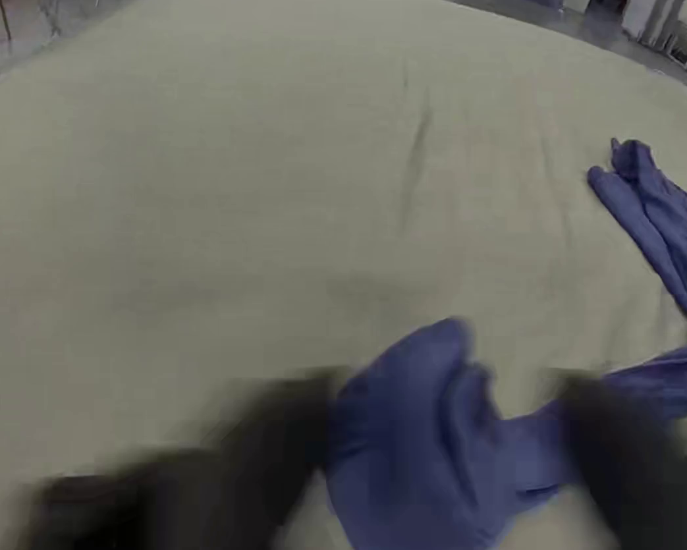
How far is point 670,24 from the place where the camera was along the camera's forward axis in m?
3.484

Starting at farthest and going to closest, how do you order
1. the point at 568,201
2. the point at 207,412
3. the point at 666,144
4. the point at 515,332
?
the point at 666,144 > the point at 568,201 > the point at 515,332 > the point at 207,412

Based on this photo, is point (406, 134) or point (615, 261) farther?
point (406, 134)

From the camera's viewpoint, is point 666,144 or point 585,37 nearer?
point 666,144

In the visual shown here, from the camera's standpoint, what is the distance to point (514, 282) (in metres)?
0.283

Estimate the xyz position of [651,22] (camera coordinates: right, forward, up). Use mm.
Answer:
(4910, 3670, 4187)

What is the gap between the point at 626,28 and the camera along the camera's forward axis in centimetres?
431.9

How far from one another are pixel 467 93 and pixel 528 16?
485.8cm

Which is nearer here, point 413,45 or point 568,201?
point 568,201

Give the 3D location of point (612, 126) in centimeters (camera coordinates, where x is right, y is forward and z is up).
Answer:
(45.5, 48.7, 24.9)

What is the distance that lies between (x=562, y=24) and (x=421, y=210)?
18.270 feet

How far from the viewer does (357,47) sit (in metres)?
0.577

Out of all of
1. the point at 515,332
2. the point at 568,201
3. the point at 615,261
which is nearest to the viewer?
the point at 515,332

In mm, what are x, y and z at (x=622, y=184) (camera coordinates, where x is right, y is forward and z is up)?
(327, 348, 101)

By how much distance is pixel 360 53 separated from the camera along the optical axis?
1.832ft

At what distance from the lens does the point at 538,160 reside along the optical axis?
394mm

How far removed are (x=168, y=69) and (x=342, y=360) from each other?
511mm

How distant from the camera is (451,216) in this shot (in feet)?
1.071

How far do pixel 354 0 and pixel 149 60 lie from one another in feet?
1.971

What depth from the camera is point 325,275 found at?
283 millimetres

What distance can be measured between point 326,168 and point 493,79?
399mm

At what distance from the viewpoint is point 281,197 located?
1.087 ft

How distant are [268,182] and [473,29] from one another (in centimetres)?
76.6
